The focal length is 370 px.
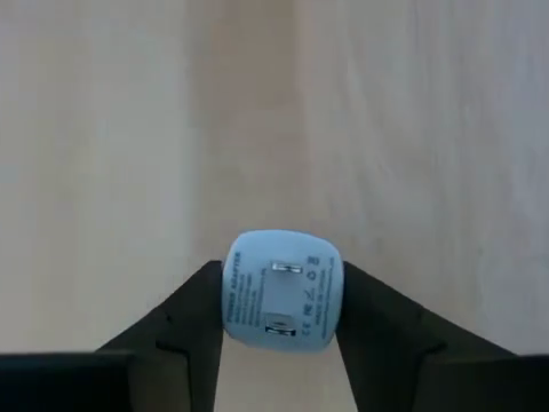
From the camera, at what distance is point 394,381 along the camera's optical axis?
2.74 inches

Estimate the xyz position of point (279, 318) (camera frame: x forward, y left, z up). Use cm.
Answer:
(8.8, -0.1, -2.7)

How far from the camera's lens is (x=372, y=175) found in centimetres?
14.1

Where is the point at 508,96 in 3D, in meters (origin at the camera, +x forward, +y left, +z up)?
(0.141, -0.084, 0.040)

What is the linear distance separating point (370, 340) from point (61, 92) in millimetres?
161

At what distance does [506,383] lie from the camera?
4.5 centimetres

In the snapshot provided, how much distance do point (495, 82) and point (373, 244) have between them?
7.4 cm

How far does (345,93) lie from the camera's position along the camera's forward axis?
14.7 centimetres

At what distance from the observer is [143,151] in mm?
150

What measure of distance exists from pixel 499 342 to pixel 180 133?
0.138 metres

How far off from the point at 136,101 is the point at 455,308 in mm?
147

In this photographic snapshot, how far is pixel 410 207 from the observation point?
138 millimetres

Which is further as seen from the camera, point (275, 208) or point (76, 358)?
point (275, 208)

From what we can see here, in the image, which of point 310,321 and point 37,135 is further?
point 37,135

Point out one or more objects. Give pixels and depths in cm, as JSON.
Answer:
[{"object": "small pale-blue plug adapter", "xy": [283, 287], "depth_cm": 8.8}]

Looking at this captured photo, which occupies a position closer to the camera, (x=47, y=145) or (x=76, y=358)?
(x=76, y=358)

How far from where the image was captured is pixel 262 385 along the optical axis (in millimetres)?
133

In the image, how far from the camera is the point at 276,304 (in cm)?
8.8
